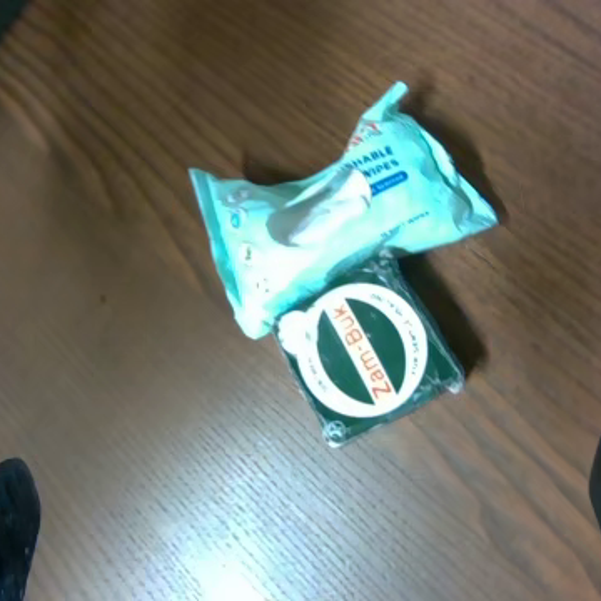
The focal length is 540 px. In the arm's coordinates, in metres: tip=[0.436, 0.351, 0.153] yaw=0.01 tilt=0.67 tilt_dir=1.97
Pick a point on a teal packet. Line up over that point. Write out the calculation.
Teal packet: pixel (393, 199)
Going straight down, the gripper lands at: (401, 437)
Offset right in the image ≈ 0.004 m
Offset up in the image ≈ 0.096 m
Image right, in the arm's axes = (cos(yaw), sin(yaw)) = (cos(0.01), sin(0.01)) = (1.000, 0.010)
Image up, in the arm's axes = (-sin(yaw), cos(yaw)) = (-0.010, 1.000)
Move = offset right × image right + offset up × image up = 0.004 × (1.000, 0.010) + 0.096 × (-0.010, 1.000) = (0.003, 0.096) m
Target = tip + move = (0.436, 0.351) + (0.003, 0.096) = (0.439, 0.447) m
Distance to move = √(0.003² + 0.096²) = 0.096 m
Lined up before moving (within 0.02 m)? 0.096 ≥ 0.02, so no
